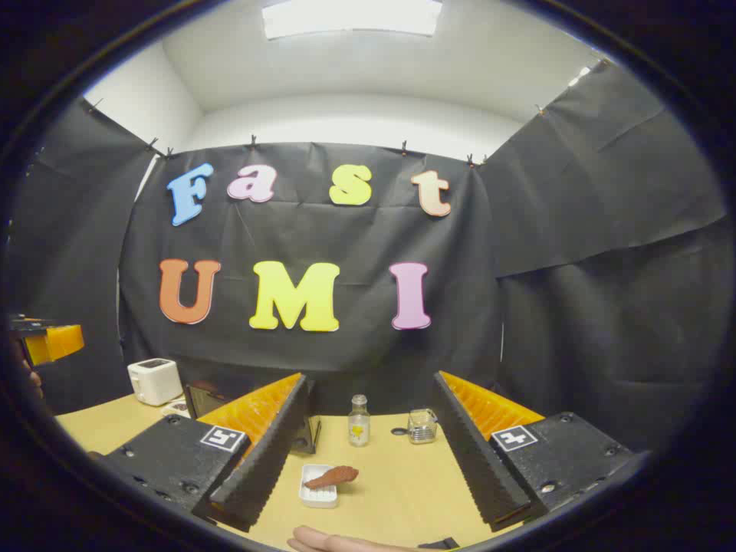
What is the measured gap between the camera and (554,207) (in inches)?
27.33

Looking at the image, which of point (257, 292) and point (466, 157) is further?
point (466, 157)

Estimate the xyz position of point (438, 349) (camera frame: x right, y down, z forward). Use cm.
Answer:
(29.6, 34.9, 97.0)

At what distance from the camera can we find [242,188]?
983 mm

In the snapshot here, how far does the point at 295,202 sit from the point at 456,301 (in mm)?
882

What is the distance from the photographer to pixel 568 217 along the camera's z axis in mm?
627

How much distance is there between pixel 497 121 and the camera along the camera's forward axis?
1645mm

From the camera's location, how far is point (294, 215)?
1.039 m

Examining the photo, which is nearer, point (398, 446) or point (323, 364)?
point (398, 446)

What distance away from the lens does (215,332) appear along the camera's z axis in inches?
32.65

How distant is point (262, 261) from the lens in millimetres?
964

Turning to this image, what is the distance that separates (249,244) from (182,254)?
32.5 centimetres

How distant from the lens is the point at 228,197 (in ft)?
3.165

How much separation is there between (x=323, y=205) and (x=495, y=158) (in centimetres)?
96.0

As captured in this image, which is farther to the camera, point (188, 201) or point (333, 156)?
point (333, 156)

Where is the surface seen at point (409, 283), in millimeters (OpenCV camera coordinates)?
(172, 34, 1022)

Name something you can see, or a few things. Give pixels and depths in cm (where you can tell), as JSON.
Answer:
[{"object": "small glass jar", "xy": [422, 426]}, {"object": "bottle", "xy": [357, 421], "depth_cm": 55.3}, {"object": "toaster", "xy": [154, 381]}, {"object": "oven", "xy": [206, 399], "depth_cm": 46.8}, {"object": "little white tray", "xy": [317, 496]}]

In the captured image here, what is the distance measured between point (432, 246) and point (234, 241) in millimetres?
867
